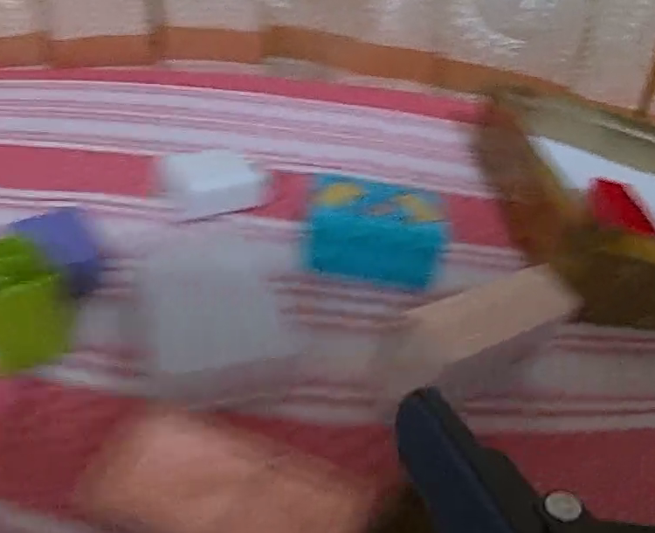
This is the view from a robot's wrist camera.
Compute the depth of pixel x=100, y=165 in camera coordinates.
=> 0.289 m.
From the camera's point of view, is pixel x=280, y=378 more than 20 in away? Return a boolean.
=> False
